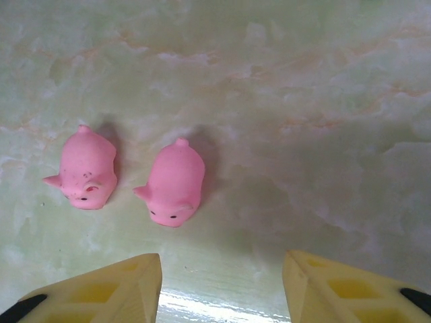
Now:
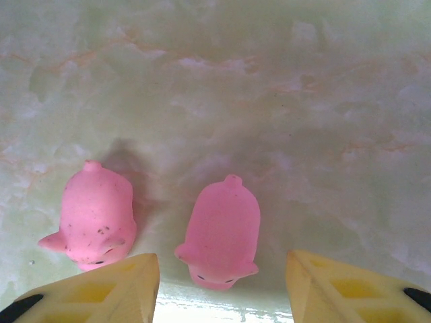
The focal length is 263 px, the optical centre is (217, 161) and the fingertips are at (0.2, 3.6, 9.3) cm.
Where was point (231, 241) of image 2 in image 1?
[176, 185]
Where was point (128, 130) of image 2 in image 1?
[117, 108]
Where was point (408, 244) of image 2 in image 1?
[329, 204]
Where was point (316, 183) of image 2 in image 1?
[257, 151]
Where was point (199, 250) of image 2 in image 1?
[152, 191]
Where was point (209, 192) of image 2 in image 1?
[164, 150]
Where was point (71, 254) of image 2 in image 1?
[64, 190]
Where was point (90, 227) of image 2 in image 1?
[78, 171]
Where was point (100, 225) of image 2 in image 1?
[85, 170]
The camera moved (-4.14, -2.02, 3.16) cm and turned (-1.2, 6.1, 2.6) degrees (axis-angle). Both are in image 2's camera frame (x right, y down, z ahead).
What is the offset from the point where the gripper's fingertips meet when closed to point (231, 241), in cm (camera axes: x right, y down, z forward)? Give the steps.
In image 1: (176, 185)
Lens distortion: small
Corrected for the turn = (176, 185) rotated by (1.2, -6.1, -2.6) degrees = (148, 182)
Shift in x = 148 - 231 = -83 px
Pixels from centre = 148 - 217 = -69 px
Depth = (focal length * move right - pixels from centre * move ahead) / shift = (263 * (-4.14) - (-69) * 3.16) / (-83) = (-1088.82 - (-218.04)) / (-83) = -870.78 / (-83) = 10.5 cm
Right of the camera = (x - centre x) * depth / focal length = (231 - 217) * 10.5 / 263 = 0.6 cm
Down from the camera = (y - centre y) * depth / focal length = (241 - 161) * 10.5 / 263 = 3.2 cm
Offset = (right, down, depth) - fingertips = (0.6, 3.2, 10.5) - (0.2, 3.6, 9.3) = (0.4, -0.4, 1.2) cm
Between the fingers? maybe
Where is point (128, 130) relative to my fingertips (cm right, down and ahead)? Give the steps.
In image 1: (117, 108)
Lens distortion: small
Corrected for the turn = (117, 108) rotated by (1.2, -6.1, -2.6) degrees = (80, 105)
Shift in x = 80 - 128 = -48 px
Pixels from centre = 80 - 217 = -137 px
Depth = (focal length * move right - pixels from centre * move ahead) / shift = (263 * (-4.14) - (-137) * 3.16) / (-48) = (-1088.82 - (-432.92)) / (-48) = -655.9 / (-48) = 13.7 cm
Right of the camera = (x - centre x) * depth / focal length = (128 - 217) * 13.7 / 263 = -4.6 cm
Down from the camera = (y - centre y) * depth / focal length = (130 - 161) * 13.7 / 263 = -1.6 cm
Offset = (right, down, depth) - fingertips = (-4.6, -1.6, 13.7) - (0.2, 3.6, 9.3) = (-4.8, -5.2, 4.4) cm
Between the fingers? no
